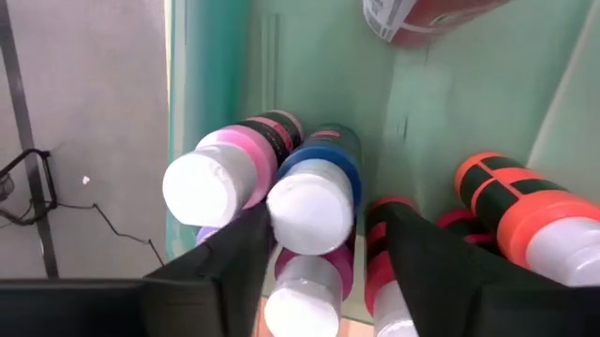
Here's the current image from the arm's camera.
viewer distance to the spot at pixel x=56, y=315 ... 1.4 inches
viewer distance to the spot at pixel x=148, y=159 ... 47.3 inches
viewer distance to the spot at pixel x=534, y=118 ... 6.2 inches
